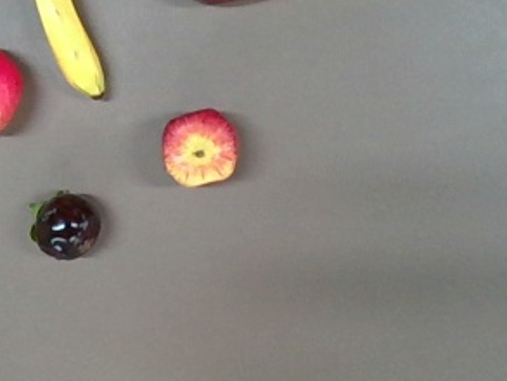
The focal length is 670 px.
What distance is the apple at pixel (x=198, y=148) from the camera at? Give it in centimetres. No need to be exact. Approximately 56 centimetres.
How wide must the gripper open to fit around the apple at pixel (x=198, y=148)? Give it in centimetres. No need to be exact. Approximately 6 centimetres.
